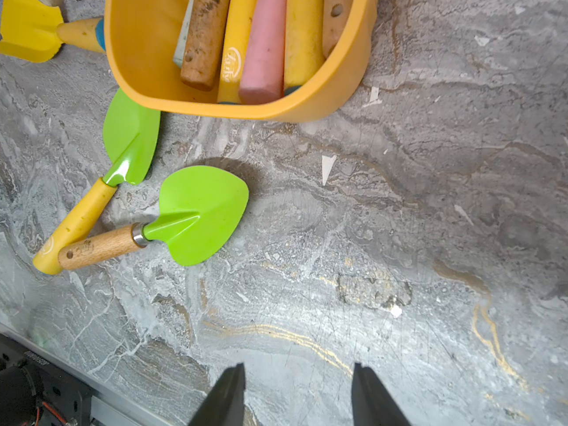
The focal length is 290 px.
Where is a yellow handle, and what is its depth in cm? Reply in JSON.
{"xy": [73, 230], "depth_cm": 27.1}
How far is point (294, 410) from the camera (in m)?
0.213
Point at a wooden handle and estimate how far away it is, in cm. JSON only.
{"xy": [110, 244], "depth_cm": 25.3}
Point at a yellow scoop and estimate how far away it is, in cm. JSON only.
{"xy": [34, 30], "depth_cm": 30.9}
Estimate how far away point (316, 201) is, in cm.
20.1
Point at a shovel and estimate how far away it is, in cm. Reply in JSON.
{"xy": [201, 193], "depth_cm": 23.2}
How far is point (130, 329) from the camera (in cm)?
28.4
